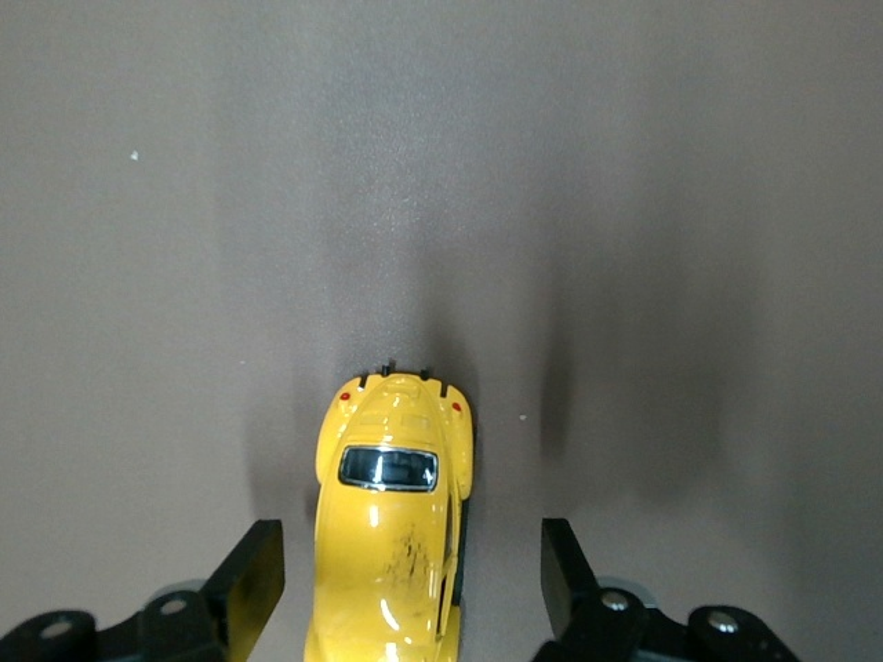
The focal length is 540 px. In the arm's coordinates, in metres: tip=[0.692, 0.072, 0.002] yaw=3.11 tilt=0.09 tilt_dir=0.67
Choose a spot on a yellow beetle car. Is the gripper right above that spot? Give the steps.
Yellow beetle car: at (395, 517)
Going straight down, the gripper lands at: (412, 539)
Offset right in the image ≈ 0.000 m
Offset up in the image ≈ 0.020 m
Image right, in the arm's axes = (cos(yaw), sin(yaw)) = (cos(3.11), sin(3.11)) = (-1.000, 0.032)
Image up, in the arm's axes = (-sin(yaw), cos(yaw)) = (-0.032, -1.000)
Move = offset right · image right + offset up · image up = 0.000 · (-1.000, 0.032) + 0.020 · (-0.032, -1.000) = (-0.001, -0.020) m
Target = tip + move = (0.692, 0.072) + (-0.001, -0.020) = (0.691, 0.052) m
Length of the move = √((-0.001)² + (-0.020)²) = 0.02002 m
Lined up (within 0.02 m)? 0.02002 ≥ 0.02, so no
